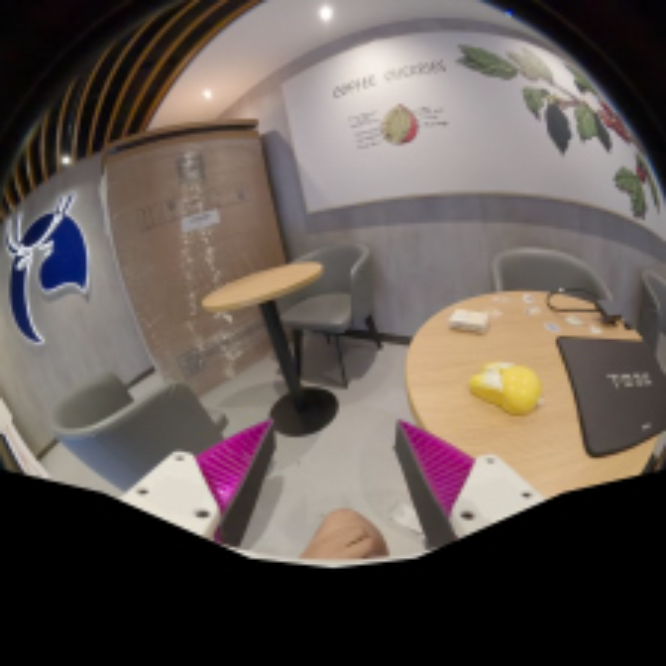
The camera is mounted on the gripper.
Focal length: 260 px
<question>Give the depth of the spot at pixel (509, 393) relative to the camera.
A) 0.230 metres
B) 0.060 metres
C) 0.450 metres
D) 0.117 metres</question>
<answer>A)</answer>
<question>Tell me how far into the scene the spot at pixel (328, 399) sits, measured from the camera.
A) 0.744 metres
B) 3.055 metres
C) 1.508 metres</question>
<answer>C)</answer>
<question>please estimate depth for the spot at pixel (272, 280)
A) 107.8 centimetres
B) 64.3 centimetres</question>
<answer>A)</answer>
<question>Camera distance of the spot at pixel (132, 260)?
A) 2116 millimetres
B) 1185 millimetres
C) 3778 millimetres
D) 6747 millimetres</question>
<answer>B)</answer>
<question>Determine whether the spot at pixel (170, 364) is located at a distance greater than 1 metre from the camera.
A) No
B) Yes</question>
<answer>B)</answer>
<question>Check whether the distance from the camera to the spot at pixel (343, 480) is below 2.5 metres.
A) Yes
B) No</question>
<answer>A)</answer>
